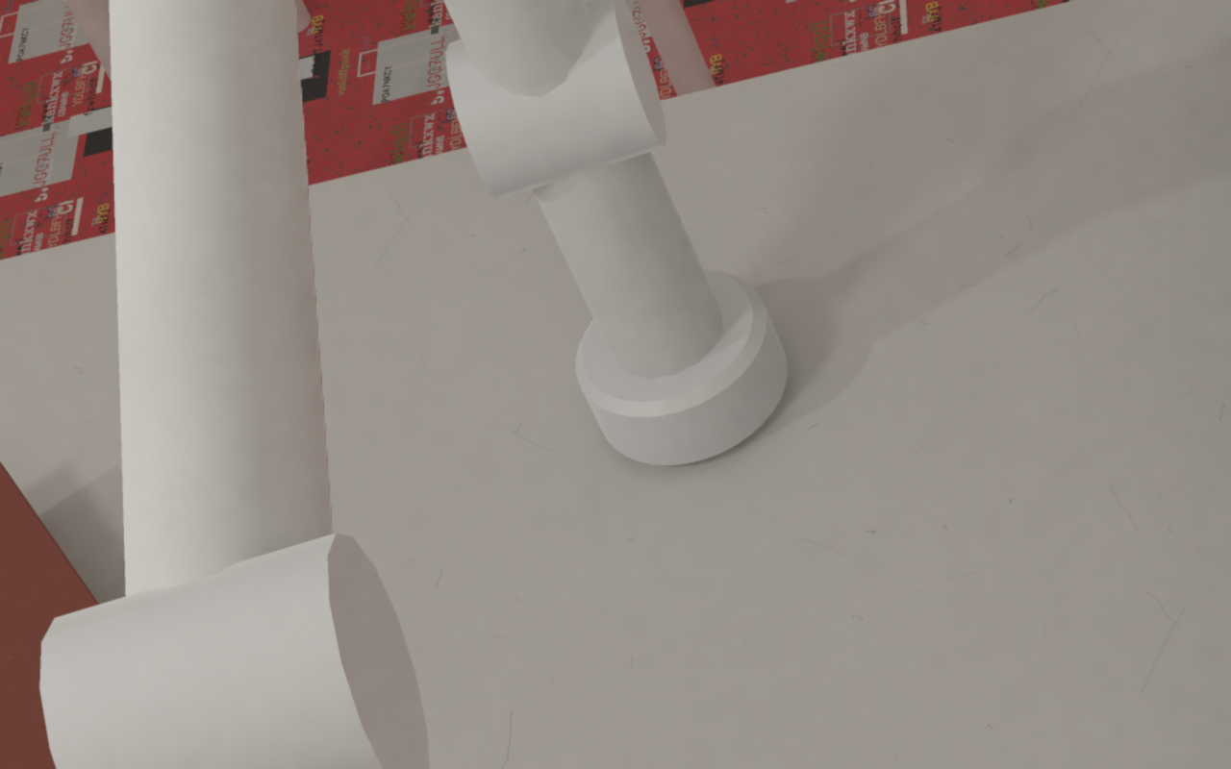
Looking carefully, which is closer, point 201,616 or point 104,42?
point 201,616

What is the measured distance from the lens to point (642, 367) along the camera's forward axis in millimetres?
1389

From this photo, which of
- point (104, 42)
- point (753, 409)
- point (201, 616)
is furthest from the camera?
point (104, 42)

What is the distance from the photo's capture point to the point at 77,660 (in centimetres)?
75.3

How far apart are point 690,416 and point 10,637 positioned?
0.266 m

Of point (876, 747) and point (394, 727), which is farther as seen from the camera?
point (876, 747)

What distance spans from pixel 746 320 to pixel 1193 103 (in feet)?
0.655

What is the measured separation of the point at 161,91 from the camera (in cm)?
85.2

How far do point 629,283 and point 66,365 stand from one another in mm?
312

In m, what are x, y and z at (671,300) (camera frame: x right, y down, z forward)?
(0.020, -0.030, 1.368)

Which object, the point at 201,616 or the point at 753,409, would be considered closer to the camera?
the point at 201,616

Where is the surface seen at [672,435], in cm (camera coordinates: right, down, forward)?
(2.1, 1.9, 139.1)

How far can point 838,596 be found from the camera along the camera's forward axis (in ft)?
4.387

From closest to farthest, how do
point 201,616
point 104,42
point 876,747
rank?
point 201,616, point 876,747, point 104,42

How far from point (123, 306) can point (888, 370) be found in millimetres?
615

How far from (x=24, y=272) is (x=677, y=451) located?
0.359 metres

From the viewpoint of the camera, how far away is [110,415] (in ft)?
5.030

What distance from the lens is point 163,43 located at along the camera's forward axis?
86.1 cm

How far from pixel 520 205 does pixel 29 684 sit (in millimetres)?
298

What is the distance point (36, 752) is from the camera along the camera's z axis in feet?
4.456

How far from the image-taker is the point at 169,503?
77.9 cm

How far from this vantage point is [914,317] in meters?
1.420

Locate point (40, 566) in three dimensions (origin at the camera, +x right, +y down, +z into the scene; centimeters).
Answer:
(-21.6, 6.9, 142.5)
